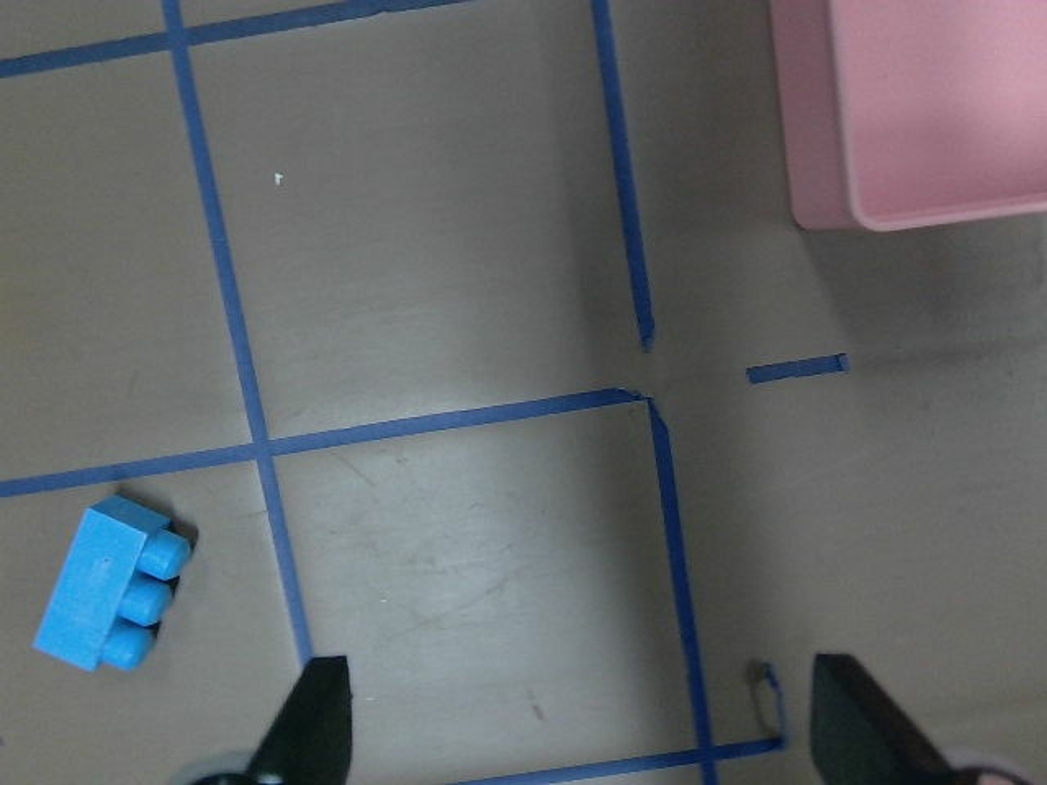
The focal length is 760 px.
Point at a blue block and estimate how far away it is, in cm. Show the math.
Position in the image: (110, 589)
Edges: (81, 666), (147, 509)
Apparent span = sqrt((147 - 81)**2 + (666 - 509)**2) = 170 px
Real span ~ 9.8 cm
Depth = focal length * real span / apparent span = 760 * 9.8 / 170 = 43.8 cm
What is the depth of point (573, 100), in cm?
43.5
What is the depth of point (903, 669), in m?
0.478
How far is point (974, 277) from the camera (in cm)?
44.6
